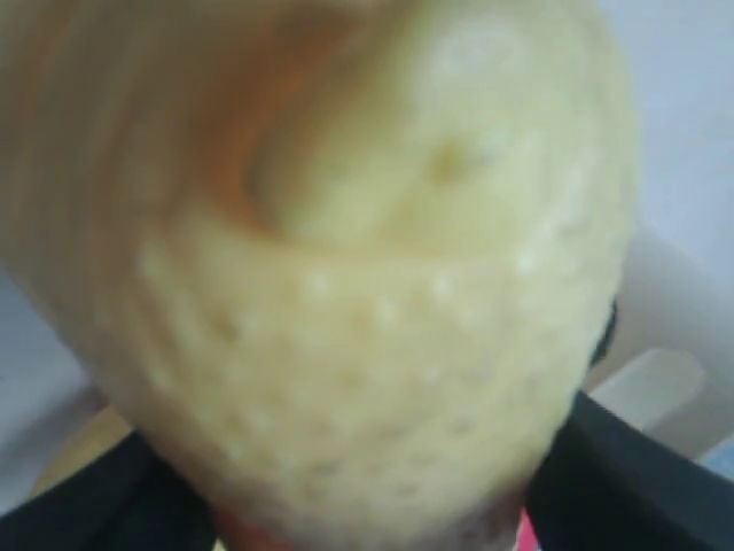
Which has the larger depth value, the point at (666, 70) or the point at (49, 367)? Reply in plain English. It would be the point at (666, 70).
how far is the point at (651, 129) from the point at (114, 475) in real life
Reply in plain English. Looks like 31.4 cm.
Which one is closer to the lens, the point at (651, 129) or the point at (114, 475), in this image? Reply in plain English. That would be the point at (114, 475).
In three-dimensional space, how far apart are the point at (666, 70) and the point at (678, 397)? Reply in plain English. 16.5 cm
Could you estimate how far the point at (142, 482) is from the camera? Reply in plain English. The depth is 7.6 cm.
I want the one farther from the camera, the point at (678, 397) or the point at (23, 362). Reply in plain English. The point at (678, 397) is further.
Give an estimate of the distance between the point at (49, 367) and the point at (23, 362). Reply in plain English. Roughly 1.1 cm in a straight line.
